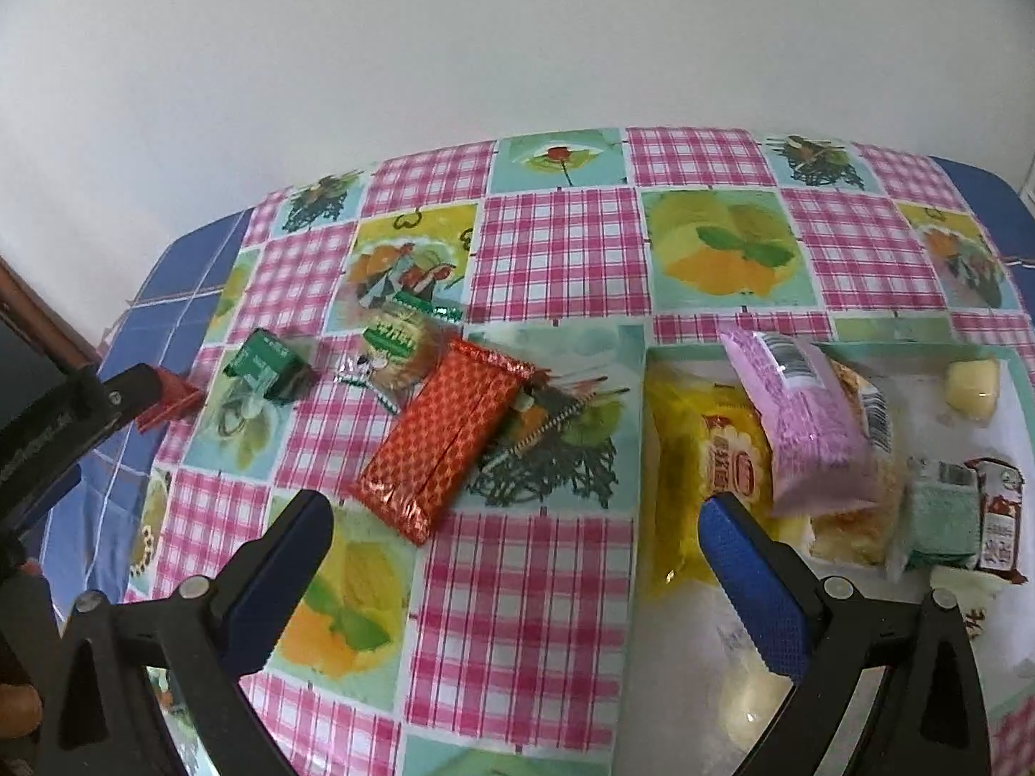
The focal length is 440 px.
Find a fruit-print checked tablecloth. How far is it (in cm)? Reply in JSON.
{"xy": [562, 250], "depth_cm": 30.9}
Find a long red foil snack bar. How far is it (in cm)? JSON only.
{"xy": [448, 436], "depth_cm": 24.7}
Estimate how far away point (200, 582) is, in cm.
6.2
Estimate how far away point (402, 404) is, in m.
0.269
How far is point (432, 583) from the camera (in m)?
0.214
